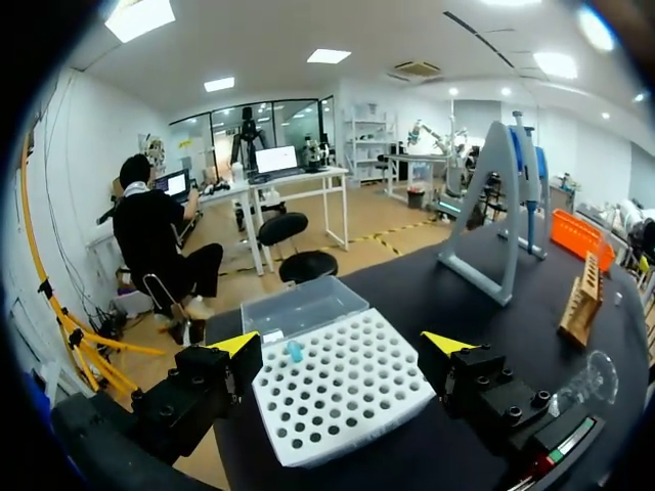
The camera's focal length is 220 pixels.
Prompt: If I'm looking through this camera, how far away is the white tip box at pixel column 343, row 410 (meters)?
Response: 0.120

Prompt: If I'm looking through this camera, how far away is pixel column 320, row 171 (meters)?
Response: 1.677

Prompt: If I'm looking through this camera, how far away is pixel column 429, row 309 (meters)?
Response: 0.289

